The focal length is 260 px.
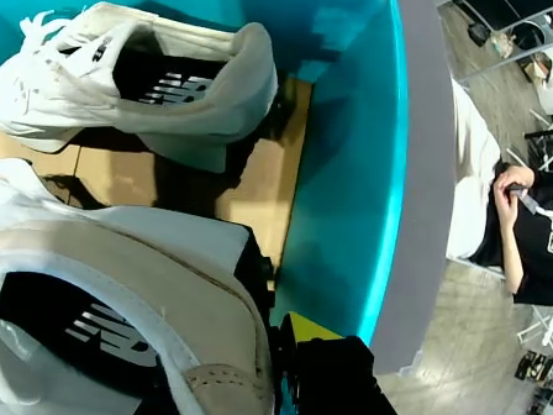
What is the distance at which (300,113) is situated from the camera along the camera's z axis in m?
0.243

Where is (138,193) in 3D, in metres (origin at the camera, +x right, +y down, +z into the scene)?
(-0.120, -0.013, 0.206)

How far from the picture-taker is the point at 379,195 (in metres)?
0.119

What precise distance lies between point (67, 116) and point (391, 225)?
0.659 ft

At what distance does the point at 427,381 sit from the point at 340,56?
204.9 cm

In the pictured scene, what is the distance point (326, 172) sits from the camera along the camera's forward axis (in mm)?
184

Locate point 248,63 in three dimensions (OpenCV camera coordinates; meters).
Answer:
(-0.013, -0.071, 0.114)

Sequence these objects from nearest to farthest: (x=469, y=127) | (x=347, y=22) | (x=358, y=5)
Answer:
(x=358, y=5), (x=347, y=22), (x=469, y=127)

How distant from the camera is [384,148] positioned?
0.395 feet

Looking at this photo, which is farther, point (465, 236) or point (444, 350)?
point (444, 350)

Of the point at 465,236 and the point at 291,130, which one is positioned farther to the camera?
the point at 465,236

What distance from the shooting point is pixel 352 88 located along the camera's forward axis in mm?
162

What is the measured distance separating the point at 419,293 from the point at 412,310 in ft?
0.079

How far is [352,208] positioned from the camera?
141mm

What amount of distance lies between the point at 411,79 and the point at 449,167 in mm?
133

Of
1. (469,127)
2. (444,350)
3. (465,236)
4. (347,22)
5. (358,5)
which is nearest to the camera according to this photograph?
(358,5)

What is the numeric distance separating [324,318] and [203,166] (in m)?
0.151

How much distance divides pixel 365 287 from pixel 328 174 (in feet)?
0.291

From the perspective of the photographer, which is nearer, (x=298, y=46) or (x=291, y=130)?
(x=298, y=46)

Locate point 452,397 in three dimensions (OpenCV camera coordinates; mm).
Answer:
(1593, 1658, 1445)

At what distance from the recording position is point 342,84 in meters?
0.179

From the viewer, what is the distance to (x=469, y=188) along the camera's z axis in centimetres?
61.9

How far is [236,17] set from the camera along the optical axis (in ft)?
0.539
